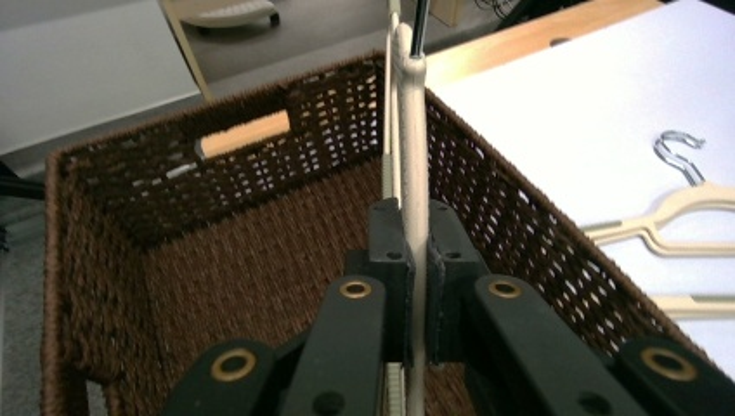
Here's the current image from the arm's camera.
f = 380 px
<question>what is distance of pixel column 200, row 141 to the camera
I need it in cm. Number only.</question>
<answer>29.6</answer>
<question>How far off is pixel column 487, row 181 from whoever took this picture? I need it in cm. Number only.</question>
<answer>25.4</answer>
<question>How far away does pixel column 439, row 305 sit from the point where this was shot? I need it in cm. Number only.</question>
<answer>8.1</answer>
